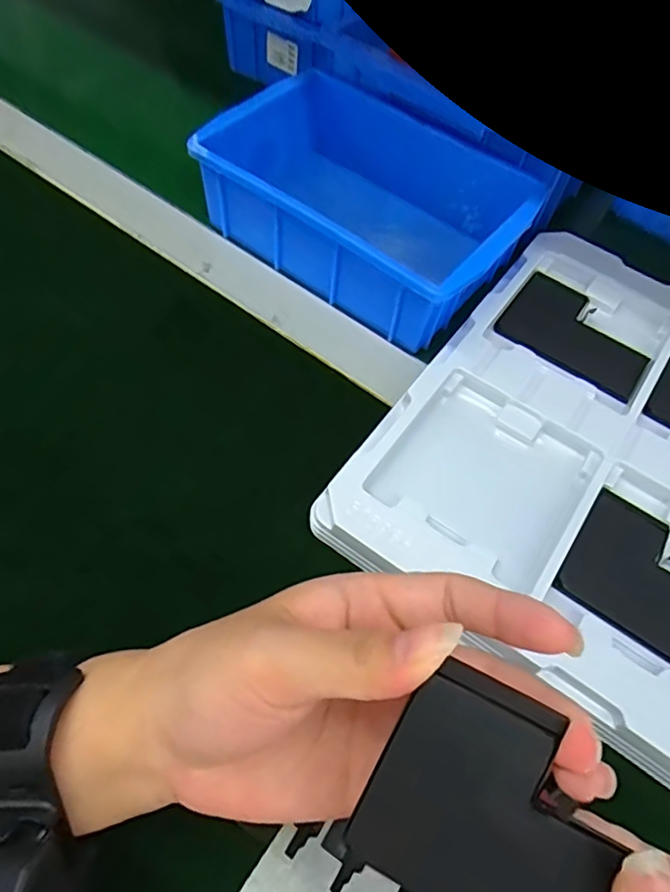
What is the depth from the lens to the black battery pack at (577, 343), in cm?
37.0
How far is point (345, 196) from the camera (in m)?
0.37
